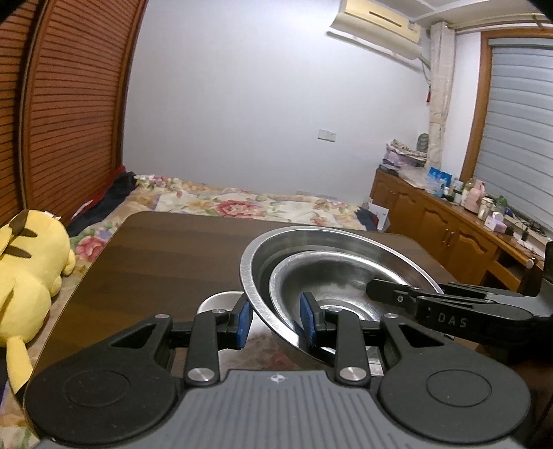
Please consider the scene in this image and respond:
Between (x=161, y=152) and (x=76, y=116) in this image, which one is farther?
(x=161, y=152)

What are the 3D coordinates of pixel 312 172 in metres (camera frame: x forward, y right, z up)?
(2.193, 0.271, 0.586)

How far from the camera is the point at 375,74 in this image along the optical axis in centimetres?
185.6

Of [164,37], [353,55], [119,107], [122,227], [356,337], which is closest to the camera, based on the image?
[356,337]

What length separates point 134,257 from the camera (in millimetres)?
332

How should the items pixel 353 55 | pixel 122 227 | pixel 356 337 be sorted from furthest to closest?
1. pixel 353 55
2. pixel 122 227
3. pixel 356 337

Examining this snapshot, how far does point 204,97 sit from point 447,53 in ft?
7.05

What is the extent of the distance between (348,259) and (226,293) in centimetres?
12.7

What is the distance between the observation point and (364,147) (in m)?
2.15

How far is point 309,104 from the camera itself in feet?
6.32

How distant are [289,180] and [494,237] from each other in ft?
5.45

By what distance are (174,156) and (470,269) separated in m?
2.27

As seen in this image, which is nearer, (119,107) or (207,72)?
(119,107)

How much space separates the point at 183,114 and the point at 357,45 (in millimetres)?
1620

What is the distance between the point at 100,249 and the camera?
2.130 ft

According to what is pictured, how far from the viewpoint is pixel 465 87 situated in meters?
1.46

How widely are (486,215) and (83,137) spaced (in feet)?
7.00

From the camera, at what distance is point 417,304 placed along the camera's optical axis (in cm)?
15.5

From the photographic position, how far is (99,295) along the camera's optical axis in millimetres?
248

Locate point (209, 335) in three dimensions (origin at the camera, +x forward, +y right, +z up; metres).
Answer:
(0.081, -0.024, -0.032)

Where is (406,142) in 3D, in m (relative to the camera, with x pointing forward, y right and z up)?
(2.168, 1.215, 0.945)

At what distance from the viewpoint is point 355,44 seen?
170.7 cm

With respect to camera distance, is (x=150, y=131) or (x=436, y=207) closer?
(x=436, y=207)
